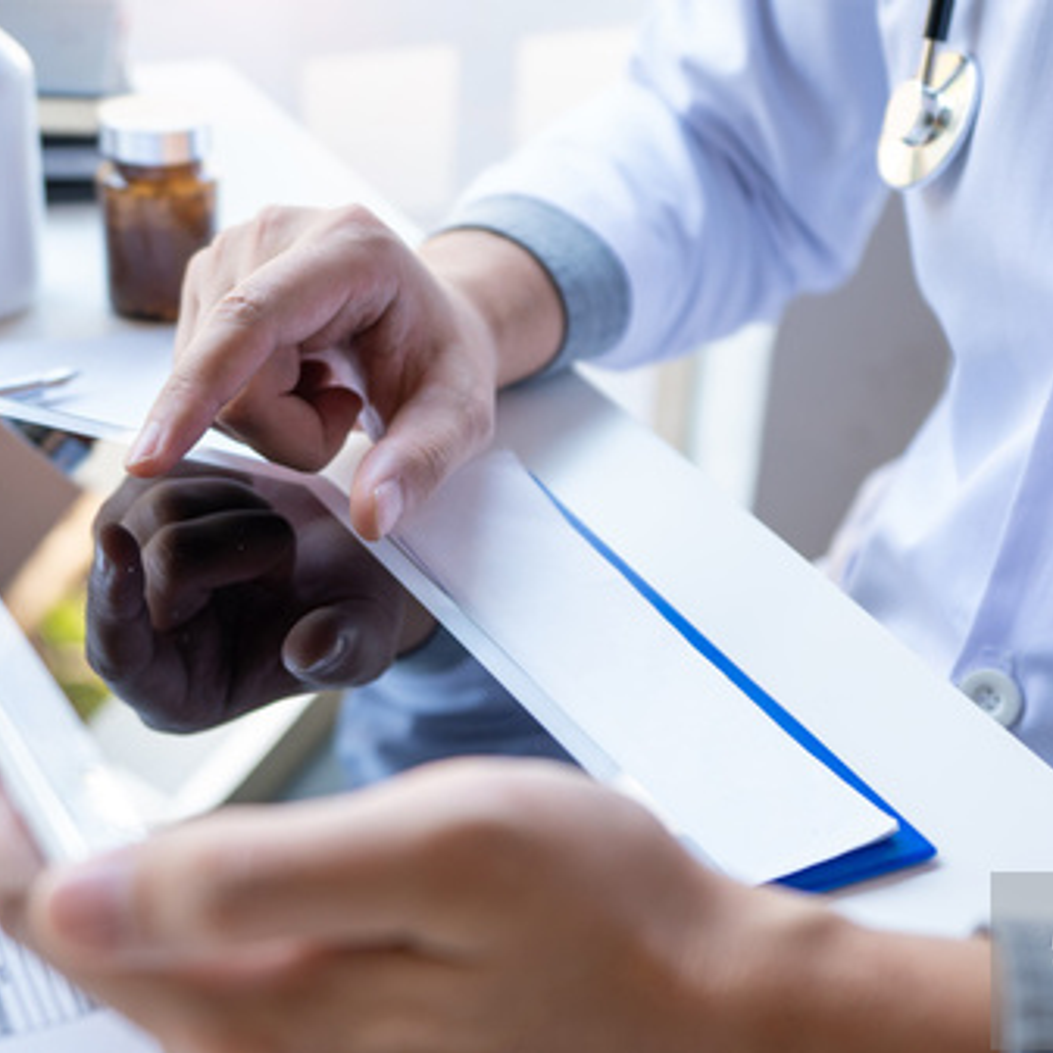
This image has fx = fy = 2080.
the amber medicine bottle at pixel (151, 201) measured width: 4 cm
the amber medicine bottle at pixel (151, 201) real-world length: 8 cm
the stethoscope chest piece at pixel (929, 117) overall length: 5 cm
